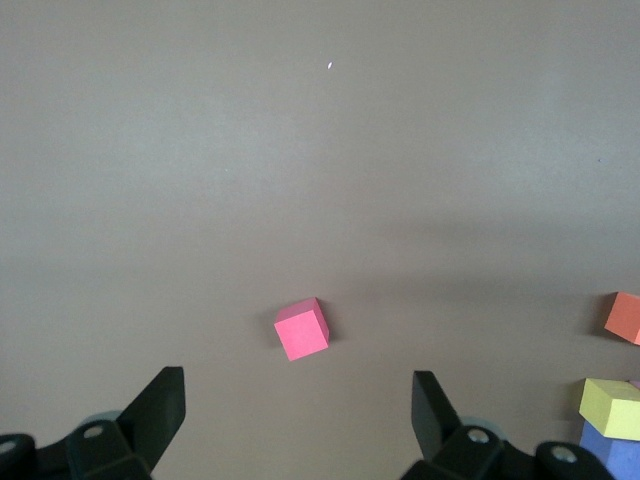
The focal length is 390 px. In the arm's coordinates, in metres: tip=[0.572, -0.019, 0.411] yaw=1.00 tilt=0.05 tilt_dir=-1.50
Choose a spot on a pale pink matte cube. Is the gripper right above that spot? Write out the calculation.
Pale pink matte cube: pixel (301, 325)
Spot straight below the gripper: (328, 252)
Gap right in the image ≈ -0.036 m
Gap up in the image ≈ -0.093 m
Image right, in the arm's axes = (cos(yaw), sin(yaw)) = (cos(1.00), sin(1.00)) = (0.540, 0.841)
Image up, in the arm's axes = (-sin(yaw), cos(yaw)) = (-0.841, 0.540)
Move = gap right × image right + gap up × image up = -0.036 × (0.540, 0.841) + (-0.093) × (-0.841, 0.540) = (0.059, -0.080) m
Target = tip + move = (0.572, -0.019) + (0.059, -0.080) = (0.631, -0.099) m
Length of the move = √(0.059² + (-0.080)²) = 0.099 m
Lined up (within 0.02 m)? 0.099 ≥ 0.02, so no
